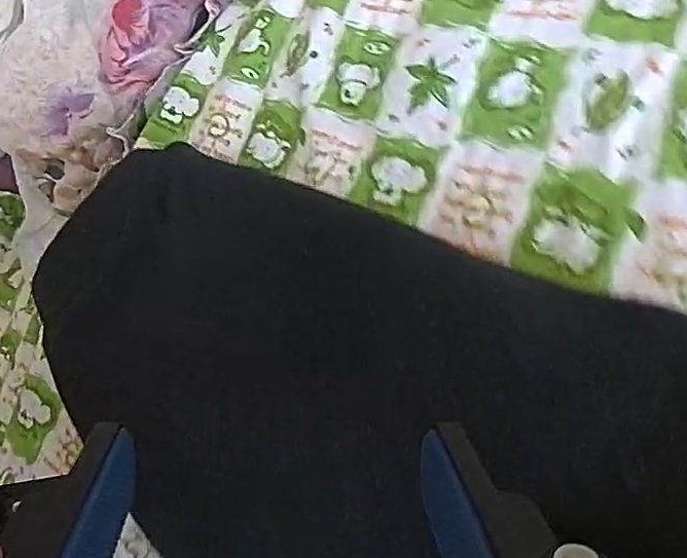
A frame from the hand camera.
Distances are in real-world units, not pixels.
The distance separating the spot at (303, 484) and the spot at (221, 484) is roughly 0.034 metres.
Of the spot at (635, 135) and the spot at (253, 256), the one sitting further away is the spot at (253, 256).
From the lens, the spot at (303, 484) is about 0.190 metres away.
Between the spot at (635, 135) and the spot at (97, 136), the distance is 0.297 metres.
Of the spot at (462, 453) and the spot at (97, 136), the camera is farther from the spot at (97, 136).
The spot at (621, 262) and the spot at (462, 453) sit about 0.108 metres from each other.
The camera sees the spot at (621, 262) at a depth of 0.185 metres.
The z-distance from the camera to the spot at (221, 484) is 0.205 metres.
